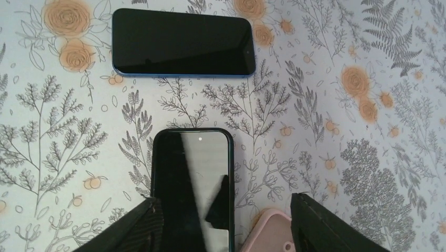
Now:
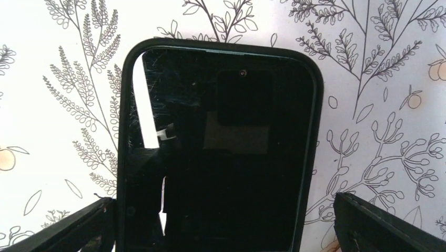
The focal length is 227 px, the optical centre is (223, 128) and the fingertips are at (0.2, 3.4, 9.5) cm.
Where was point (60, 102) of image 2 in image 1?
[124, 154]
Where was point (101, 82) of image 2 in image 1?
[143, 144]
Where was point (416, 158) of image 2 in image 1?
[285, 170]
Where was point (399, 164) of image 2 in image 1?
[278, 173]
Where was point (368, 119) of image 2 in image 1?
[260, 154]
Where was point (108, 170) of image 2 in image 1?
[144, 185]
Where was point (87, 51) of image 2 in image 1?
[138, 132]
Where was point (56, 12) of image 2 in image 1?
[127, 117]
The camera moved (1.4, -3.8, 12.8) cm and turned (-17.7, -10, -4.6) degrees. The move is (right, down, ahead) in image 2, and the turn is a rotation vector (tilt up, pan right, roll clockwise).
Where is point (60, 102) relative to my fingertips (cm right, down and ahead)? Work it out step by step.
In image 1: (124, 154)
Lens distortion: small
Corrected for the turn = (124, 154) rotated by (17.7, 10, 4.6) degrees = (168, 77)
Parallax in x = 168 − 60 = 108 px
Pixels from centre = 168 − 223 = -55 px
Depth = (focal length × move right − pixels from centre × move ahead) ÷ parallax = (227 × 1.4 − (-55) × 12.8) ÷ 108 = (317.8 − (-704)) ÷ 108 = 1021.8 ÷ 108 = 9.5 cm
Right of the camera = (x − centre x) × depth ÷ focal length = (60 − 223) × 9.5 ÷ 227 = -6.8 cm
Down from the camera = (y − centre y) × depth ÷ focal length = (102 − 128) × 9.5 ÷ 227 = -1.1 cm
Offset = (right, down, depth) − fingertips = (-6.8, -1.1, 9.5) − (0.2, 3.4, 9.5) = (-7.0, -4.5, 0.0) cm
Would the fingertips close on that exact spot? no
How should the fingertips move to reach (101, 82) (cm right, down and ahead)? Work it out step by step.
In image 1: (143, 144)
Lens distortion: small
Corrected for the turn = (143, 144) rotated by (17.7, 10, 4.6) degrees = (186, 69)
Parallax in x = 186 − 101 = 85 px
Pixels from centre = 186 − 223 = -37 px
Depth = (focal length × move right − pixels from centre × move ahead) ÷ parallax = (227 × 1.4 − (-37) × 12.8) ÷ 85 = (317.8 − (-473.6)) ÷ 85 = 791.4 ÷ 85 = 9.3 cm
Right of the camera = (x − centre x) × depth ÷ focal length = (101 − 223) × 9.3 ÷ 227 = -5.0 cm
Down from the camera = (y − centre y) × depth ÷ focal length = (82 − 128) × 9.3 ÷ 227 = -1.9 cm
Offset = (right, down, depth) − fingertips = (-5.0, -1.9, 9.3) − (0.2, 3.4, 9.5) = (-5.2, -5.3, -0.2) cm
Would the fingertips close on that exact spot? no
